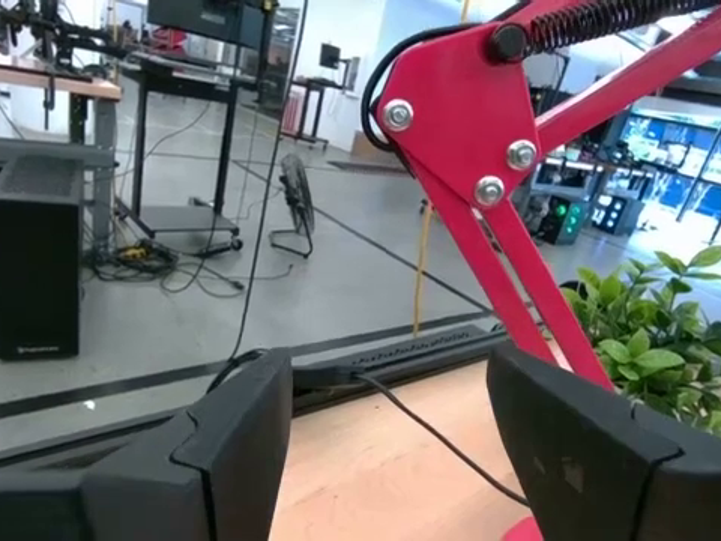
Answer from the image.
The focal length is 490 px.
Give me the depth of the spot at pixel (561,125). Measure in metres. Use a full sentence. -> The spot at pixel (561,125) appears at a camera distance of 0.154 metres.
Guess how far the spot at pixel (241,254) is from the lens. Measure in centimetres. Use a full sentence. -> From the lens, the spot at pixel (241,254) is about 278.6 centimetres away.
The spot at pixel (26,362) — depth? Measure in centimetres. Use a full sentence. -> The z-distance from the camera to the spot at pixel (26,362) is 152.9 centimetres.
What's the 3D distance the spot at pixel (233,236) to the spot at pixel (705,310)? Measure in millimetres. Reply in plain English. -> Straight-line distance, the spot at pixel (233,236) to the spot at pixel (705,310): 2804 millimetres.
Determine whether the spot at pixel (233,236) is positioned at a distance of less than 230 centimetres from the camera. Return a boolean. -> False
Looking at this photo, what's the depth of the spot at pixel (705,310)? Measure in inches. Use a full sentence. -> Measured from the camera, the spot at pixel (705,310) is 14.8 inches away.
